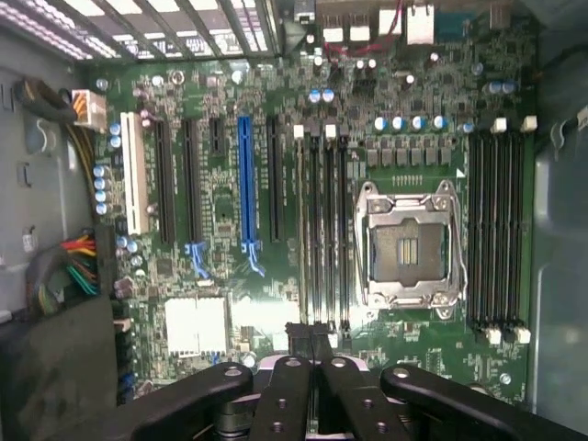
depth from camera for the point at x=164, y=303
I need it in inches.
Roughly 10.5 inches from the viewpoint.
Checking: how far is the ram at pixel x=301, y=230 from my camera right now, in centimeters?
About 26.8 centimeters from the camera.
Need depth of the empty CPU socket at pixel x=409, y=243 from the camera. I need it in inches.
That's 10.4 inches.
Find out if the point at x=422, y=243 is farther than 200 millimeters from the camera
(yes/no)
yes
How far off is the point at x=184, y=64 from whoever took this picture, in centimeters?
Looks like 26.2 centimeters.
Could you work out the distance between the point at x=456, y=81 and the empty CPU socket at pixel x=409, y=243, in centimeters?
Looks like 12.0 centimeters.
